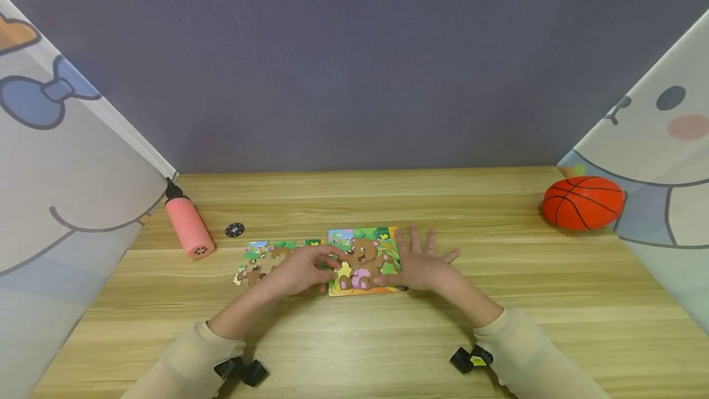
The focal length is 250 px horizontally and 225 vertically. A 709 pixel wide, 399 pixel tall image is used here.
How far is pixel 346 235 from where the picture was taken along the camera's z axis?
1.701 feet

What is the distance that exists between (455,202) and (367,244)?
0.775 ft

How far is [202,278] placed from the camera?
46.0 centimetres

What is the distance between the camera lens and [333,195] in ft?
1.941

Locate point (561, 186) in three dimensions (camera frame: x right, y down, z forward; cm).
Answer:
(40.5, -2.9, 49.5)

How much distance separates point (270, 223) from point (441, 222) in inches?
14.66

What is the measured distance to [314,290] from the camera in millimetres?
424

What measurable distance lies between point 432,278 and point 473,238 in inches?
7.42

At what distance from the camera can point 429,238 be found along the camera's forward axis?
1.632 feet

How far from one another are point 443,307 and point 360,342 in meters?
0.152

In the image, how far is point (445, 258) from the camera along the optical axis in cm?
46.5

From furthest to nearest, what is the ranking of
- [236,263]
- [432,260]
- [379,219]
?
[379,219] → [236,263] → [432,260]

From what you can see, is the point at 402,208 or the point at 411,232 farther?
the point at 402,208

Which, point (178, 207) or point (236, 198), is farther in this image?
point (236, 198)

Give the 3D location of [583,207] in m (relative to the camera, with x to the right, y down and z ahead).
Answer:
(0.419, 0.017, 0.462)

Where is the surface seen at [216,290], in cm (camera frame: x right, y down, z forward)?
(-24.9, 18.0, 44.4)

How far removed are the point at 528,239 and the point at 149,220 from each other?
0.809 m

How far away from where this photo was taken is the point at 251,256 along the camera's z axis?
48.9 centimetres

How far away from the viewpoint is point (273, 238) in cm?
51.7

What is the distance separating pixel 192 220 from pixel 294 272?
0.283 m

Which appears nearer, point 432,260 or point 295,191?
point 432,260

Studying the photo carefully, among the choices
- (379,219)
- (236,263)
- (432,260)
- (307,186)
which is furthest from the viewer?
(307,186)

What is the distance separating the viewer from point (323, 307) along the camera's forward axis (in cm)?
42.6
